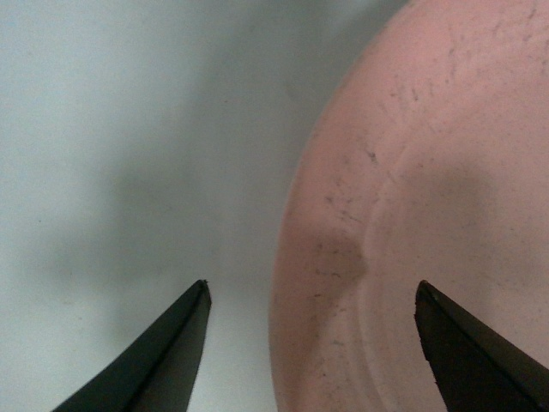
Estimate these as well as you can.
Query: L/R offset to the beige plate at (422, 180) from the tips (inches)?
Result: 1.6 right
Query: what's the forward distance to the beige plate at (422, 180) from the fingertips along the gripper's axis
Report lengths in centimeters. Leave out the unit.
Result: 2.8
